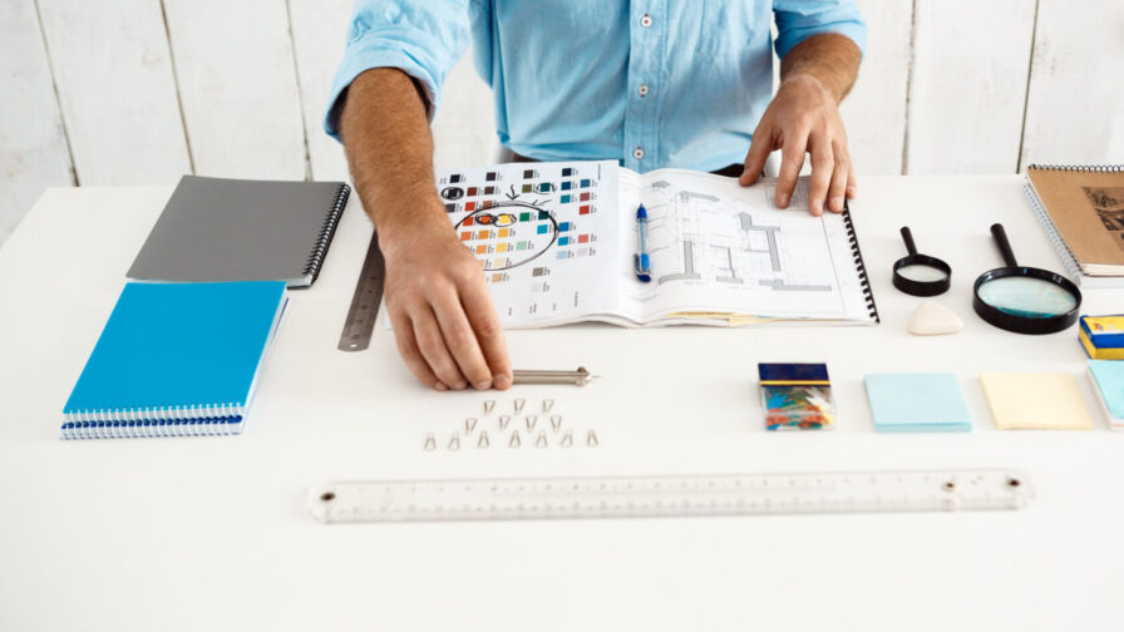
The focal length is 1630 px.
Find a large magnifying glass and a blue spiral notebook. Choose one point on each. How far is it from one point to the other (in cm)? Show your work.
Large magnifying glass: at (1024, 295), depth ≈ 141.1 cm
Blue spiral notebook: at (174, 360), depth ≈ 132.3 cm
Difference in the image plane ≈ 71.3 cm
Depth difference = 141.1 - 132.3 = 8.8 cm
Straight-line distance = sqrt(difference in the image plane^2 + depth difference^2) = sqrt(71.3^2 + 8.8^2) = 71.8 cm
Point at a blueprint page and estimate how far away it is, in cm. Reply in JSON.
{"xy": [736, 253], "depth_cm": 144.2}
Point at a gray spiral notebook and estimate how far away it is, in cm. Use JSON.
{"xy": [242, 231], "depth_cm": 151.9}
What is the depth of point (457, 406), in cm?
129.3
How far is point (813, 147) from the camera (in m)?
1.54
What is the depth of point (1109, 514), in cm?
118.3
